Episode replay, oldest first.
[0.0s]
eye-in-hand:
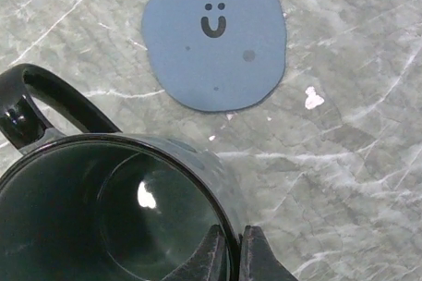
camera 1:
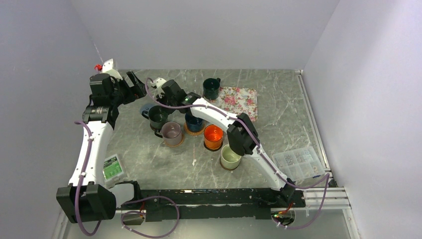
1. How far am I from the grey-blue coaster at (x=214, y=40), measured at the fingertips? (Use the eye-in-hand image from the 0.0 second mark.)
13.2 centimetres
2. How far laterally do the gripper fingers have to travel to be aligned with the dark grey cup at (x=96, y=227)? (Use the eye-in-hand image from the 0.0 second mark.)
left: 6.8 centimetres
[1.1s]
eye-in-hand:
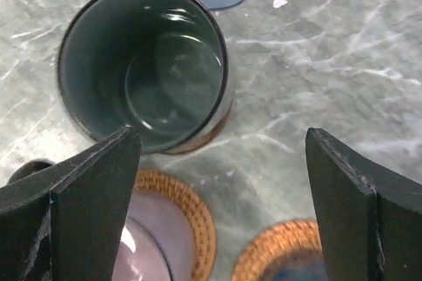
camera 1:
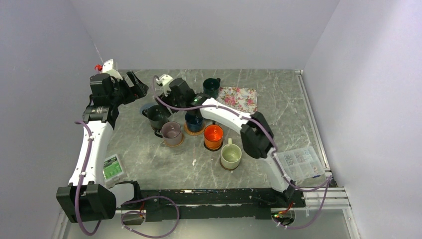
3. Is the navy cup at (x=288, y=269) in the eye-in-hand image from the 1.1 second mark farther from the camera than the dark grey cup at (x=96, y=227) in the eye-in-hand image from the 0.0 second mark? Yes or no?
yes
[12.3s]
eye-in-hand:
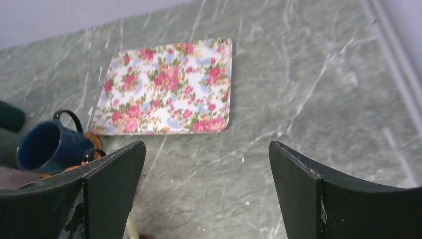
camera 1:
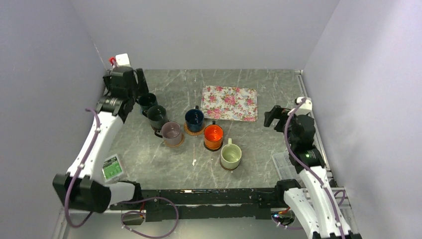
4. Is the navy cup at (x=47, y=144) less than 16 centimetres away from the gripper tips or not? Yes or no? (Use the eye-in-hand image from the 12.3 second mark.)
no
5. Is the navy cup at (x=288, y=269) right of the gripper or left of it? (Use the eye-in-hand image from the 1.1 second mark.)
right
